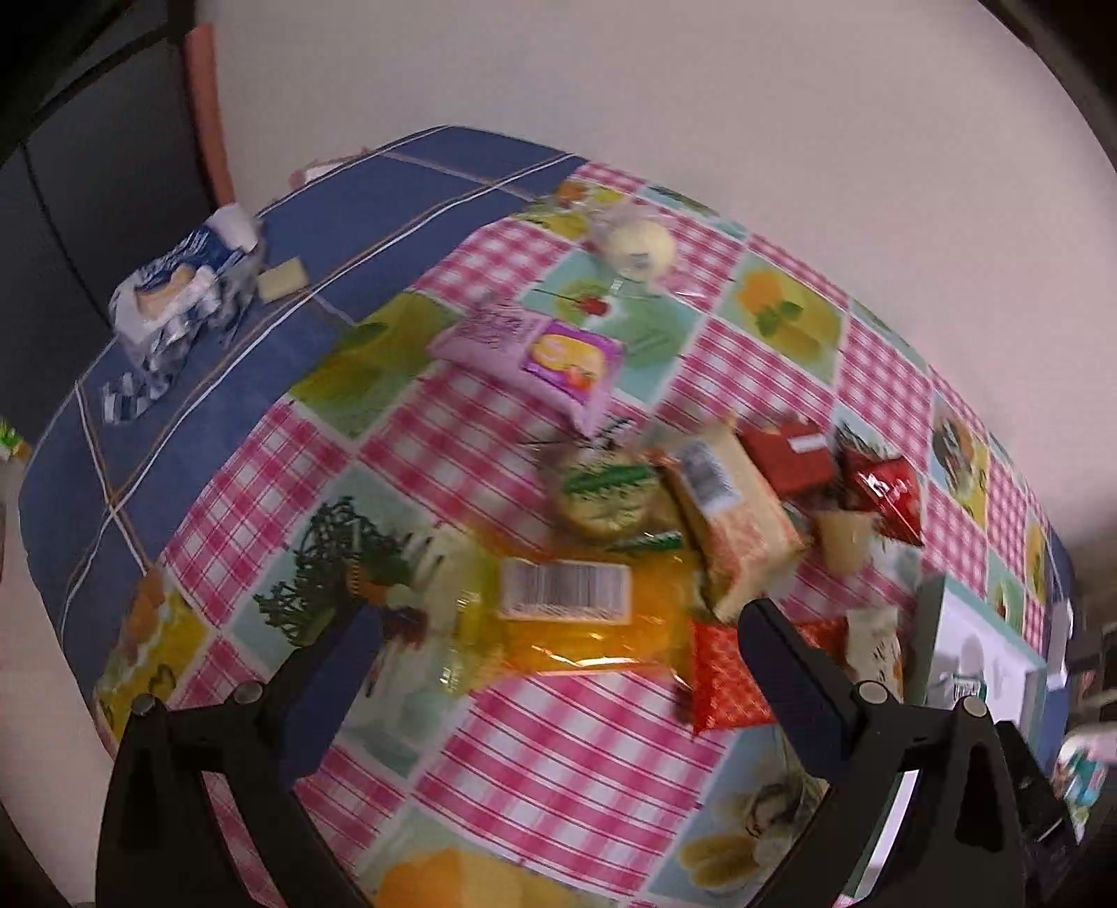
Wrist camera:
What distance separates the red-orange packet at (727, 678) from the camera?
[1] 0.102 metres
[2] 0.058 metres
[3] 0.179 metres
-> [3] 0.179 metres
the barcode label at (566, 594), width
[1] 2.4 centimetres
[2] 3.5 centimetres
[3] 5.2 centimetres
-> [1] 2.4 centimetres
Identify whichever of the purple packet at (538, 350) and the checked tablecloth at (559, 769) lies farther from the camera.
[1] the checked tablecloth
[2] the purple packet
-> [2] the purple packet
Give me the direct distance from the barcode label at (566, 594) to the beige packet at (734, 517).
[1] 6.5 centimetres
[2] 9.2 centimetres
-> [2] 9.2 centimetres
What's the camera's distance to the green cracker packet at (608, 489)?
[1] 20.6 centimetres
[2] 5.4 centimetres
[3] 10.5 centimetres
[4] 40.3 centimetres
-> [1] 20.6 centimetres
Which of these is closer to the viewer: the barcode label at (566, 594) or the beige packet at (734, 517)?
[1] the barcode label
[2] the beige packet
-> [1] the barcode label
